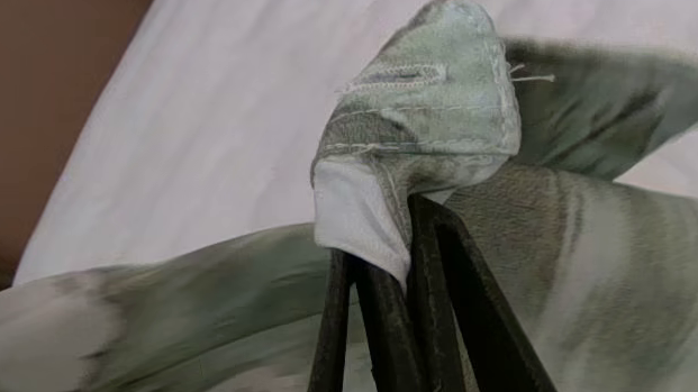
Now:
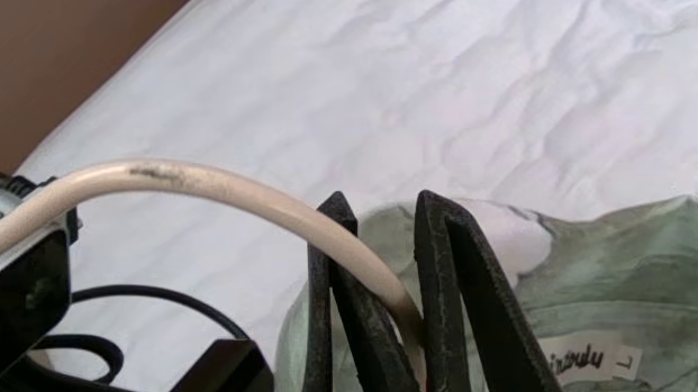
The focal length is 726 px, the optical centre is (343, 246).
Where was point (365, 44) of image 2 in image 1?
[282, 24]
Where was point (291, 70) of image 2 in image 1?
[220, 78]
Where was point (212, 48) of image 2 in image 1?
[150, 83]
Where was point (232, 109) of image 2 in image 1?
[176, 138]
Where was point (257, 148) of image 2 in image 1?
[205, 171]
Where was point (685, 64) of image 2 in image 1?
out of view
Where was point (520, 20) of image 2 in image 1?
out of view
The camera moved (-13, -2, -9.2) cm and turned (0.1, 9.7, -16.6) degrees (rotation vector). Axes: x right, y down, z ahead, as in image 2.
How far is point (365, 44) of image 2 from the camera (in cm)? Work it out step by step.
Match in image 1: (282, 24)
Lens distortion: small
Corrected for the turn = (282, 24) rotated by (-0.1, -9.7, 16.6) degrees = (225, -6)
Shift in x = 225 - 365 = -140 px
Pixels from centre = 225 - 343 = -118 px
Depth = (focal length · move right - pixels from centre · move ahead) / shift = (726 · (-13) - (-118) · (-9.2)) / (-140) = (-9438 - 1085.6) / (-140) = -10523.6 / (-140) = 75.2 cm
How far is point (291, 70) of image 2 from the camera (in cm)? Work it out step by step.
Match in image 1: (220, 78)
Lens distortion: small
Corrected for the turn = (220, 78) rotated by (-0.1, -9.7, 16.6) degrees = (147, 26)
Shift in x = 147 - 291 = -144 px
Pixels from centre = 147 - 343 = -196 px
Depth = (focal length · move right - pixels from centre · move ahead) / shift = (726 · (-13) - (-196) · (-9.2)) / (-144) = (-9438 - 1803.2) / (-144) = -11241.2 / (-144) = 78.1 cm
